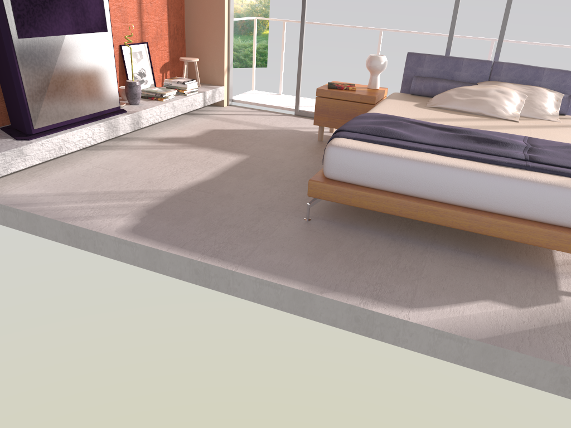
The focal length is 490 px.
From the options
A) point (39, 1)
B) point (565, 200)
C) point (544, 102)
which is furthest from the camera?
point (544, 102)

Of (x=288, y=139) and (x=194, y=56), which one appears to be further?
(x=194, y=56)

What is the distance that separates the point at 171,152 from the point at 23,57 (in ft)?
4.74

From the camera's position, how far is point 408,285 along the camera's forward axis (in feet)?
9.29

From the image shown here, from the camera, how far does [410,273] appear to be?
295cm

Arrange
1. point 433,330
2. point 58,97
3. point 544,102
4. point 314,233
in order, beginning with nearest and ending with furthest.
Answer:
point 433,330
point 314,233
point 58,97
point 544,102

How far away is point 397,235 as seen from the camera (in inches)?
134

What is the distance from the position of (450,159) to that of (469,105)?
150 centimetres

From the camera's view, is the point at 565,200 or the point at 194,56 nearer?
the point at 565,200

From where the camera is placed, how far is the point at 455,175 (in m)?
3.05

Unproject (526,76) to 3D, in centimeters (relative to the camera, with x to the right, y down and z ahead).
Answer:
(231, -132, 474)

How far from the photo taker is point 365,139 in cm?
341

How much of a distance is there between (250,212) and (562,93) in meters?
3.19

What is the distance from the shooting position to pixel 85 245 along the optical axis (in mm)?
3286

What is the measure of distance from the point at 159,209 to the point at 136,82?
2.15 m

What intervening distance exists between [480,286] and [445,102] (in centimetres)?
220

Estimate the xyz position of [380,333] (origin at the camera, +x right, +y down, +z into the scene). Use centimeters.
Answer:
(50, 63, 262)

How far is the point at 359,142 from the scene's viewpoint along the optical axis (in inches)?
133

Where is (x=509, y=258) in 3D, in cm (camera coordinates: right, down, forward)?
(145, 29, 320)

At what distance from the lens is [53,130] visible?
419 cm

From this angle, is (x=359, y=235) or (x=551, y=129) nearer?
(x=359, y=235)

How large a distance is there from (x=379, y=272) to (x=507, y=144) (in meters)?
1.32

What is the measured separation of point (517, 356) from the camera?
236 centimetres
